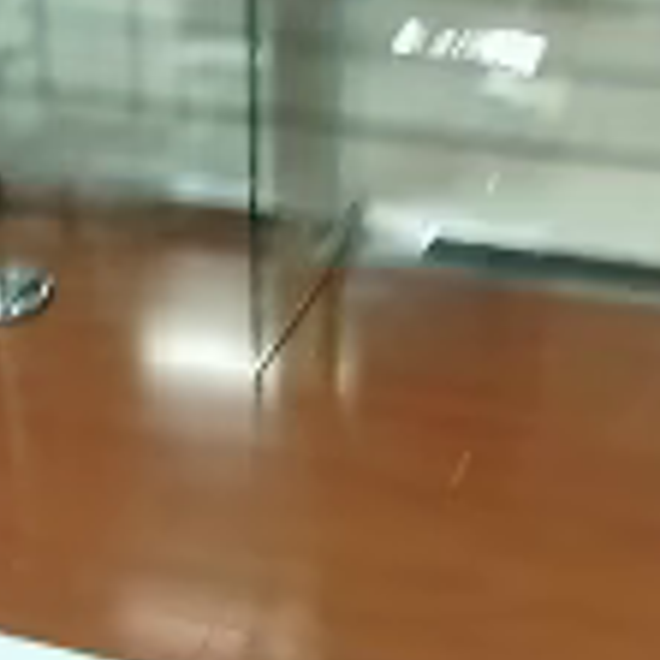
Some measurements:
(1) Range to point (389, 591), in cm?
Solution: About 241.6 centimeters.
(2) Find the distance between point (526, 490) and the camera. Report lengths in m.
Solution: About 2.680 meters.
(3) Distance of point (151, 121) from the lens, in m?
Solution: About 3.581 meters.
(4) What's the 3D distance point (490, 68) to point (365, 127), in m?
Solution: About 0.335 meters.
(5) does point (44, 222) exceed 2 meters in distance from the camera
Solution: Yes.
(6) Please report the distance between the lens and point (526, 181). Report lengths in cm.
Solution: About 335.2 centimeters.
